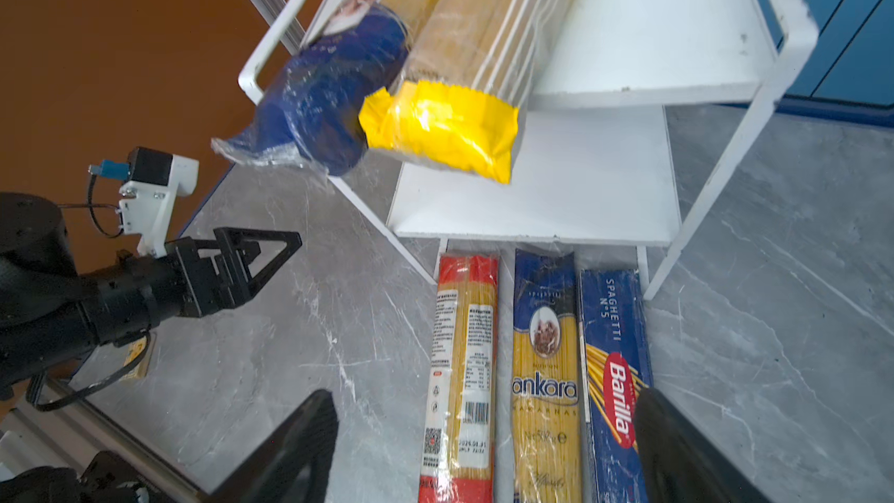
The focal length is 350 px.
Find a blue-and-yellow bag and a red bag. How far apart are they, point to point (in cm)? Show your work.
Blue-and-yellow bag: pixel (545, 391), depth ≈ 40.0 cm
Red bag: pixel (467, 362), depth ≈ 42.9 cm
Difference in the image plane ≈ 9.2 cm
Depth difference = 42.9 − 40.0 = 2.9 cm
Total distance = √(difference in the image plane² + depth difference²) = √(9.2² + 2.9²) = 9.6 cm
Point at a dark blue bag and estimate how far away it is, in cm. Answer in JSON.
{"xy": [613, 314], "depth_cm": 41.8}
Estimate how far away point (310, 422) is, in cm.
7.7
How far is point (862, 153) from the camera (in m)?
0.490
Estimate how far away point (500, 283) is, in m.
0.501
